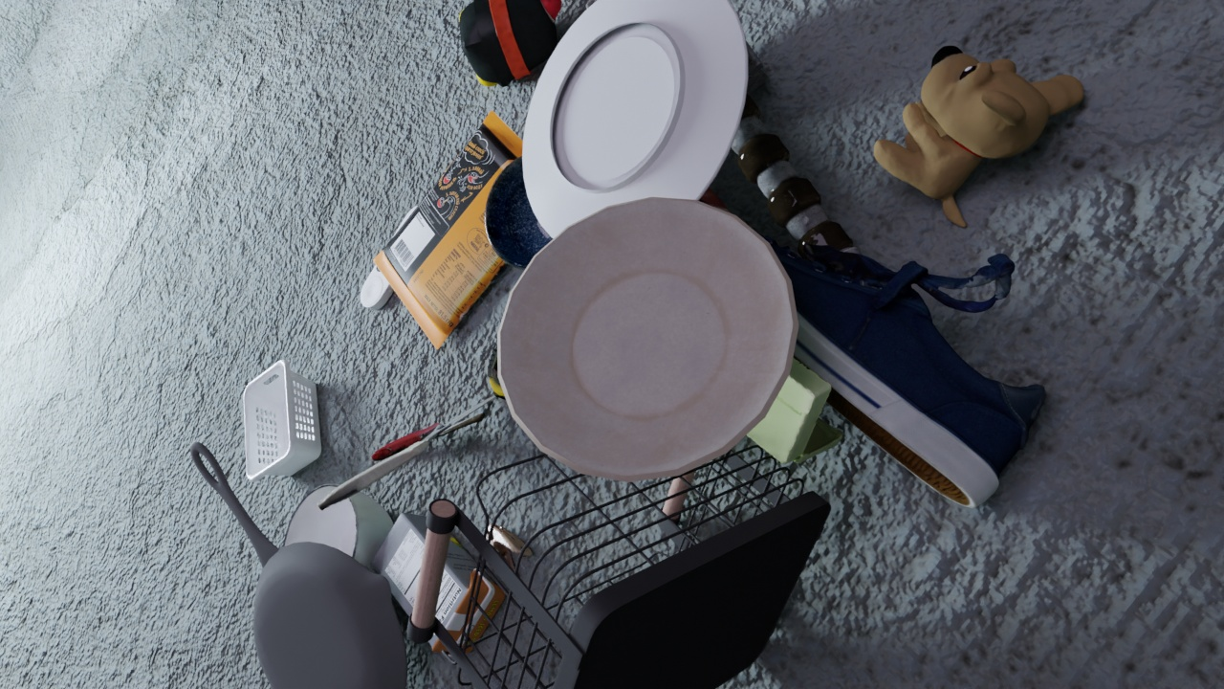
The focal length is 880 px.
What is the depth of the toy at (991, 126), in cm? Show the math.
Edge pixels: (1069, 75), (951, 223)
Real size ≈ 13.4 cm
Size in pixels = √((1069 - 951)² + (223 - 75)²) = 189 px
Depth = focal length × real size / size in pixels = 880 × 13.4 / 189 = 62.4 cm
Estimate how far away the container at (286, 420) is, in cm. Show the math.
Edge pixels: (278, 360), (285, 475)
Real size ≈ 13.5 cm
Size in pixels = √((285 - 278)² + (475 - 360)²) = 115 px
Depth = focal length × real size / size in pixels = 880 × 13.5 / 115 = 103.3 cm
